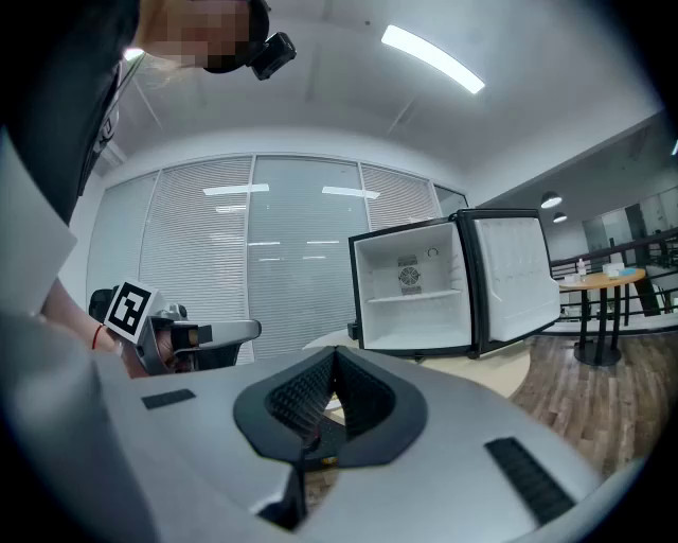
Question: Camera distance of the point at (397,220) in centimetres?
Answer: Approx. 163 cm.

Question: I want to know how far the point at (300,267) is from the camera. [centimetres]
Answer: Approx. 128 cm.

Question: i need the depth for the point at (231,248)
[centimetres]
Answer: Approx. 114 cm.

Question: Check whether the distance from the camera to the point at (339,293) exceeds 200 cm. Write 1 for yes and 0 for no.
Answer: 0

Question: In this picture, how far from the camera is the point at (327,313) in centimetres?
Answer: Approx. 128 cm.

